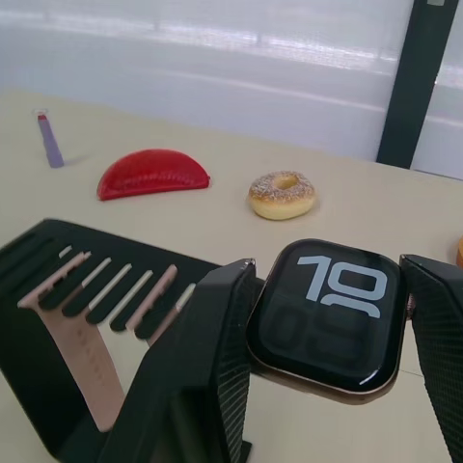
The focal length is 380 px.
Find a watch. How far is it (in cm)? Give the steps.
Pixel: (328, 313)
Edge pixels: (259, 299), (403, 335)
Span in the image = √((403 - 259)² + (335 - 299)²) = 148 px
Real span ≈ 3.5 cm
Depth = focal length · real span / span in the image = 380 · 3.5 / 148 = 9.0 cm
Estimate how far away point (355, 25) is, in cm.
66.9
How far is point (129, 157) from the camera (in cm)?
49.3
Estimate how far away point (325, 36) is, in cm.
69.4
